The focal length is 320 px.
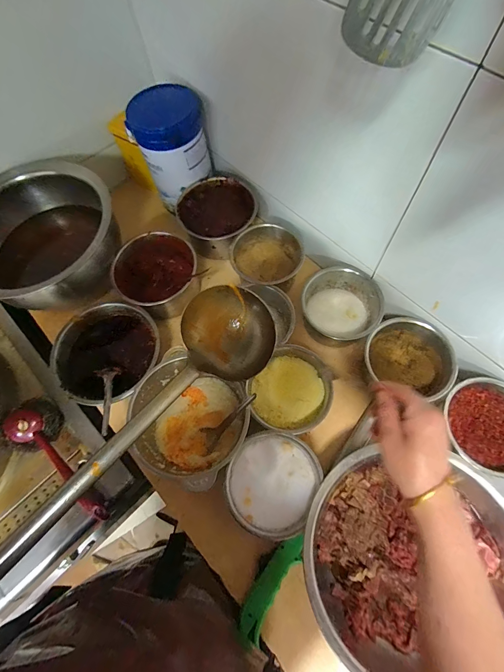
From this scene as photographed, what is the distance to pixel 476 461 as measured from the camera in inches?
17.98

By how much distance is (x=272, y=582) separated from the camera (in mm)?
457

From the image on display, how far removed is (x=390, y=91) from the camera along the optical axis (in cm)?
34.0

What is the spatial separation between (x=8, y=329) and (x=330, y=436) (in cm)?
71.4

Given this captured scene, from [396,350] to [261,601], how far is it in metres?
0.433

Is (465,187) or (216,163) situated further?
(216,163)

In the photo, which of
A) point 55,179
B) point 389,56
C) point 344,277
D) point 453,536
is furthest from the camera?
point 55,179

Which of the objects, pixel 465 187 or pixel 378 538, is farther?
pixel 378 538

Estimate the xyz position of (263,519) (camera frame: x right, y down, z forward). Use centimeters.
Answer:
(1.7, 25.4, 44.8)

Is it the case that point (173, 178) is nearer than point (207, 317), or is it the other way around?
point (207, 317)

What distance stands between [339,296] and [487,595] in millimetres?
448

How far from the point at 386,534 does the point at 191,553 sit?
0.289 metres

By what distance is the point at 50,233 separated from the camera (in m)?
0.702

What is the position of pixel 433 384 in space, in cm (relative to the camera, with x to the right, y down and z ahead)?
(29.5, 7.8, 52.6)

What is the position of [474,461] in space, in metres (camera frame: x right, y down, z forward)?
(0.312, 0.176, 0.456)

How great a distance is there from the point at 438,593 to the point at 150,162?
0.720 meters

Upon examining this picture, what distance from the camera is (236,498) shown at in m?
0.451

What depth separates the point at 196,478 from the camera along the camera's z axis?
17.34 inches

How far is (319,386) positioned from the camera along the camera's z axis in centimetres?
53.0

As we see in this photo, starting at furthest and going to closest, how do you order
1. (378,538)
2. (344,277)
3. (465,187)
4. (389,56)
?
(344,277) → (378,538) → (465,187) → (389,56)

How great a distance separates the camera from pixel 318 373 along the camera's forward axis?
0.532m

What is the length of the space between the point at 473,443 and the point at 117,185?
34.33 inches

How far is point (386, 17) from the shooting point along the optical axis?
24.7cm
